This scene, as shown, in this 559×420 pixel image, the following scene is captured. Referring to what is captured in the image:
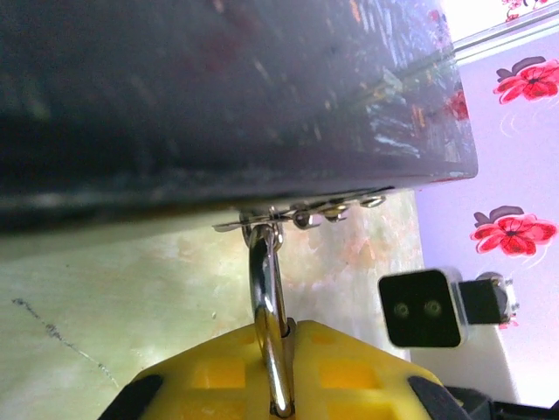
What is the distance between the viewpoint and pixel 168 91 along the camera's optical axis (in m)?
0.04

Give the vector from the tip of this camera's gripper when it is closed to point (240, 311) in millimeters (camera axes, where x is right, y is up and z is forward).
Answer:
(-19, -18, 67)

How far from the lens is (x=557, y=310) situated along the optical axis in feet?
1.69

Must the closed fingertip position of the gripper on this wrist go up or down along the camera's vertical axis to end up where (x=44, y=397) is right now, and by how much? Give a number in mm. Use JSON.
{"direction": "down", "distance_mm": 20}

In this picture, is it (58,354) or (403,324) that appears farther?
(403,324)

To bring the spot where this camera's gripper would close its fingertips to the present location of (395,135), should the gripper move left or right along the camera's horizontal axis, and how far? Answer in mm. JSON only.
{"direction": "right", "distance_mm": 26}

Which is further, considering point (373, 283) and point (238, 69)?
point (373, 283)

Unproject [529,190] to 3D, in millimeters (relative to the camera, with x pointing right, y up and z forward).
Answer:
(420, 33, 571)

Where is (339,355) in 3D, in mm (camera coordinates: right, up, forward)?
(12, -30, 71)

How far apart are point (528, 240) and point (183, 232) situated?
61.0 centimetres

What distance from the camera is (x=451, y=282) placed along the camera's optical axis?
0.602 feet

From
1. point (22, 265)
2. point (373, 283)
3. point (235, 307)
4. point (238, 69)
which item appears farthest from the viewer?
point (373, 283)

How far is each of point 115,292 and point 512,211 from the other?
0.65m

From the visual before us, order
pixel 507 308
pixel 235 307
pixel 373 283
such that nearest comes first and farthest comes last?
pixel 235 307 → pixel 507 308 → pixel 373 283

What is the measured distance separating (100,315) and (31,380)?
0.02 m

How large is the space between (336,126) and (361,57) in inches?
0.87

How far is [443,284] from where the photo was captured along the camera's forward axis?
0.18m

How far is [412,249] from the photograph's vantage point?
0.51m

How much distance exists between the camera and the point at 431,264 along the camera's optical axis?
62.4 cm

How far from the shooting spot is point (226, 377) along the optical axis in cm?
7.1

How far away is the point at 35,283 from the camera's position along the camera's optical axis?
0.09m

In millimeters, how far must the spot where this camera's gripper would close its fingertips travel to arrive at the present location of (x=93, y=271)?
61

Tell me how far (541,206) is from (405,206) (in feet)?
0.79

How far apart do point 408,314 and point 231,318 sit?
0.10m

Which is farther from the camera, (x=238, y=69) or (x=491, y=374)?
(x=491, y=374)

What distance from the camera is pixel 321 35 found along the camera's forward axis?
2.52 inches

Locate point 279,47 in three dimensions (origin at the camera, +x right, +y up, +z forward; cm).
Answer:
(0.0, 2.6, 5.4)
